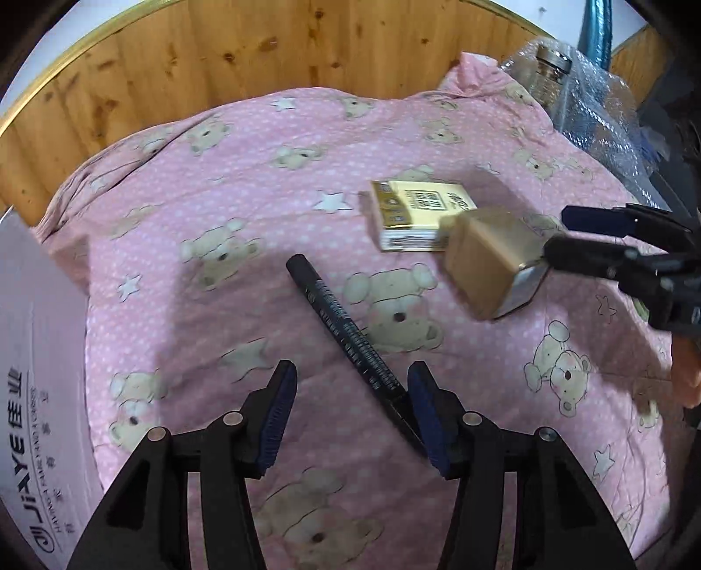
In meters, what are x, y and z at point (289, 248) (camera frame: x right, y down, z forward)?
(-0.042, -0.033, 0.177)

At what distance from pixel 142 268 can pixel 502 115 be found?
1.689 ft

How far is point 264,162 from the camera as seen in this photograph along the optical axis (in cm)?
22.4

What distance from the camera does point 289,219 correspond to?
0.19 meters

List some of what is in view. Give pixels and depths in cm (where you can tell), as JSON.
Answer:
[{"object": "white carton", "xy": [35, 350]}, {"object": "glass jar", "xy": [547, 74]}, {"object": "small brown cardboard box", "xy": [490, 263], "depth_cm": 12.9}, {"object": "pink bedcover", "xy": [271, 184], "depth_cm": 21.0}, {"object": "yellow packet", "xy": [416, 215], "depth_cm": 16.2}, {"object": "black marker pen", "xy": [341, 324], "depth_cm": 14.0}]

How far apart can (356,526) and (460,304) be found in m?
0.14

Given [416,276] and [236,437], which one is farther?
[416,276]

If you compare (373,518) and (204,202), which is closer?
(373,518)

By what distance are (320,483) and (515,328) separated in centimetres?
14.7

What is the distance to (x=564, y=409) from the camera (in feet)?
0.40

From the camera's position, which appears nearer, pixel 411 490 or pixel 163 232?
pixel 411 490

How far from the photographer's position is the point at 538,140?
29.9 centimetres

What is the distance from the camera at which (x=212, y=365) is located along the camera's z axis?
0.14m

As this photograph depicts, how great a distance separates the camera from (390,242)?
0.17 metres

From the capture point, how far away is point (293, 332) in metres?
0.15

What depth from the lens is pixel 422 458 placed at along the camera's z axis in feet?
0.37

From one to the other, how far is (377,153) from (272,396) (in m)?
0.23

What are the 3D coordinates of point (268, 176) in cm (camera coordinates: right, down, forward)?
(-7.3, -10.7, 21.5)
